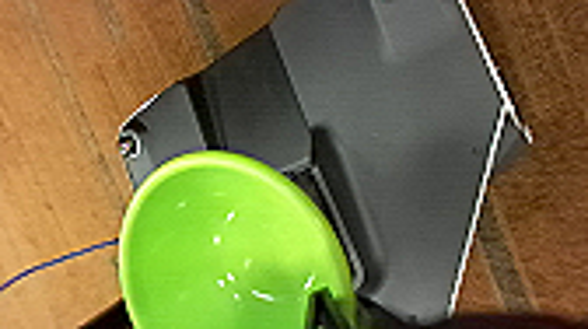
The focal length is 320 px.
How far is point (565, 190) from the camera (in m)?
0.57
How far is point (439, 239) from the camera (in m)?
0.39
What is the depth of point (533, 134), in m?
0.57
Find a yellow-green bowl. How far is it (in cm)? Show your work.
Pixel: (229, 239)
Edge pixels: (120, 239), (337, 239)
Size in pixels = 337 - 120 = 217 px
Real size ≈ 9.8 cm
Depth = focal length × real size / size in pixels = 320 × 9.8 / 217 = 14.5 cm
